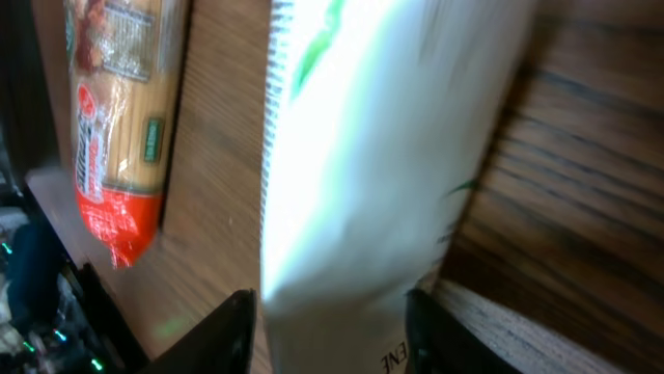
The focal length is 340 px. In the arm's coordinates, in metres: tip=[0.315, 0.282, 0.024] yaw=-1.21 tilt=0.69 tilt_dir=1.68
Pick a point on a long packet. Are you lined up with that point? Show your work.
Long packet: at (126, 32)
Where the gripper would land if lowered straight down: (328, 309)
Error right in the picture ≈ -0.128 m
Error up in the picture ≈ 0.086 m
Picture right, in the arm's axes = (cos(yaw), sin(yaw)) = (cos(-1.21), sin(-1.21)) = (0.353, -0.936)
Picture up, in the arm's axes = (-sin(yaw), cos(yaw)) = (0.936, 0.353)
Move = error right × picture right + error up × picture up = -0.128 × (0.353, -0.936) + 0.086 × (0.936, 0.353) = (0.035, 0.150) m
Goal = tip + move = (0.315, 0.282) + (0.035, 0.150) = (0.350, 0.432) m
Length of the move = √(0.035² + 0.150²) = 0.154 m
Lined up (within 0.02 m)? 0.154 ≥ 0.02, so no
